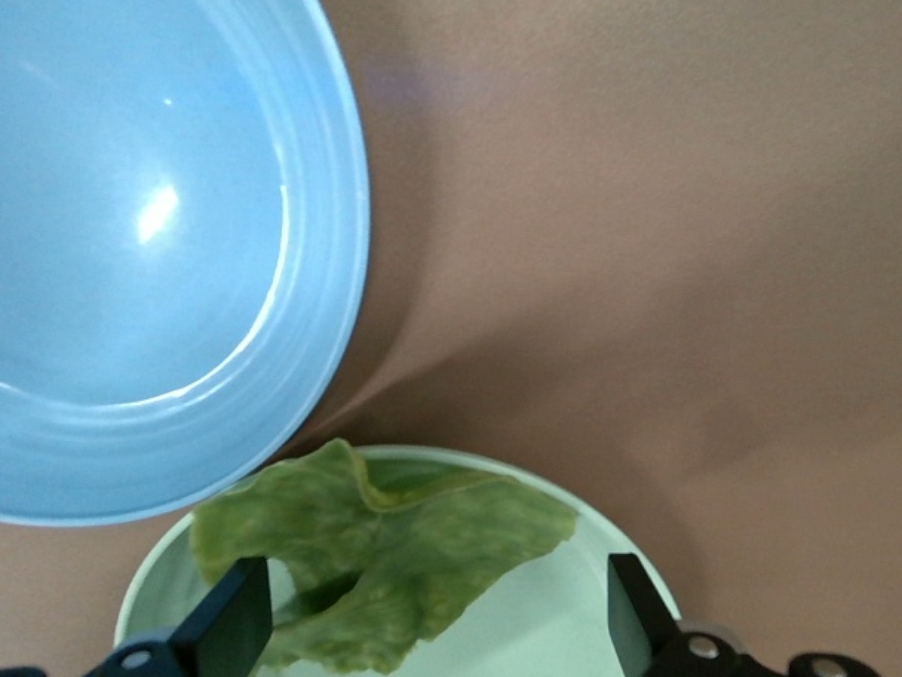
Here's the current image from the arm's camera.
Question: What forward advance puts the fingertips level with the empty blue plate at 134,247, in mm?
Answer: 20

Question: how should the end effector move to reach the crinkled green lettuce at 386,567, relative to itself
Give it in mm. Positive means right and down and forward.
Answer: -19, 11, 20

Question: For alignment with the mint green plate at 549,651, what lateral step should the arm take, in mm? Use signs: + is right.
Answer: 38

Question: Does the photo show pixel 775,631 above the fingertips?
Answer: no

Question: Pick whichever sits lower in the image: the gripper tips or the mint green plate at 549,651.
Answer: the mint green plate at 549,651

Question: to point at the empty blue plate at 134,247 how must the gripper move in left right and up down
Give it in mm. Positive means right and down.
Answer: -93, -91

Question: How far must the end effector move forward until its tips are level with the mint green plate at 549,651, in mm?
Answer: 45

